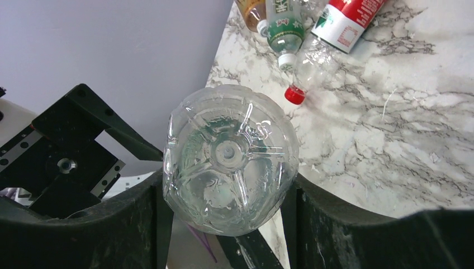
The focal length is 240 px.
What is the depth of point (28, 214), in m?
0.19
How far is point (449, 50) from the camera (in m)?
0.26
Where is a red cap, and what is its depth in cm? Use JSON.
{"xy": [293, 93], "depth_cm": 38.3}
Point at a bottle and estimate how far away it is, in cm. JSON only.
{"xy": [347, 15], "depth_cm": 30.5}
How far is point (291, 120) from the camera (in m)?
0.44
